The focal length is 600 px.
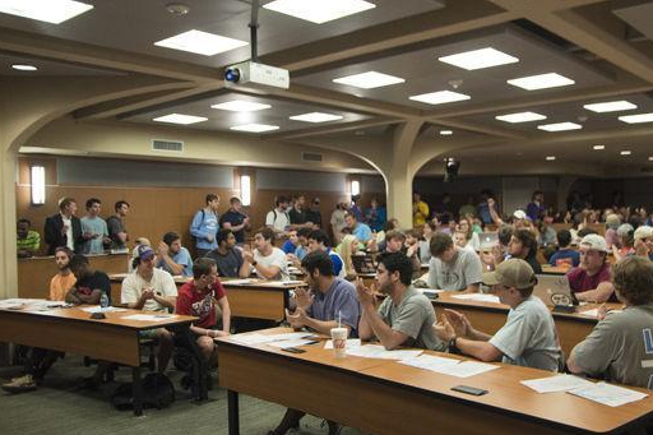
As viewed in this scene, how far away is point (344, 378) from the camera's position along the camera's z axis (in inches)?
129

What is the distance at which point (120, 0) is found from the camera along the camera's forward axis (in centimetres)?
448

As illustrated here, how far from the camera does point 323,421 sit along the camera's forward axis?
14.8 feet

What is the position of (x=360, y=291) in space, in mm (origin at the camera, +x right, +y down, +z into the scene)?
(198, 429, 3448)

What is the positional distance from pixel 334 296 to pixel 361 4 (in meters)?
2.18

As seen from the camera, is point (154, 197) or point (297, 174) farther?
point (297, 174)

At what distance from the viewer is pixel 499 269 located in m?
3.17

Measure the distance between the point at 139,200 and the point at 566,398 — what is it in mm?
10525

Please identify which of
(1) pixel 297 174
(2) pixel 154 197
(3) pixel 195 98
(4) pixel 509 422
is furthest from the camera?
(1) pixel 297 174

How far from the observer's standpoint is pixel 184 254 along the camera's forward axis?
8171 mm

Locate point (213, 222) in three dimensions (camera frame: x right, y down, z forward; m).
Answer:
(-2.11, 0.10, 11.35)

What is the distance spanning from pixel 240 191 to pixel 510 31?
9139 millimetres

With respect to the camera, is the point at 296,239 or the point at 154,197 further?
the point at 154,197

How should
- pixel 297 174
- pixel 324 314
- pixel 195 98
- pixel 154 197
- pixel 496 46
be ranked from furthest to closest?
pixel 297 174
pixel 154 197
pixel 195 98
pixel 496 46
pixel 324 314

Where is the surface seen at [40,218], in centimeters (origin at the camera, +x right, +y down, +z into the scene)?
(-488, 2, 1050)

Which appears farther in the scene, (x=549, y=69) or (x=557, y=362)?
(x=549, y=69)

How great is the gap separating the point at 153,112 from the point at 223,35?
4.33 metres

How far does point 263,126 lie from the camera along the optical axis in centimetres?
1079

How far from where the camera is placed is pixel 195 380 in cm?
533

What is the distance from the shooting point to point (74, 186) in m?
10.9

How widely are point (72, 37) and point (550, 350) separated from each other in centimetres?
472

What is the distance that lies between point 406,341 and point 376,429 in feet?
2.16

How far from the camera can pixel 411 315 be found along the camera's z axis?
3568mm
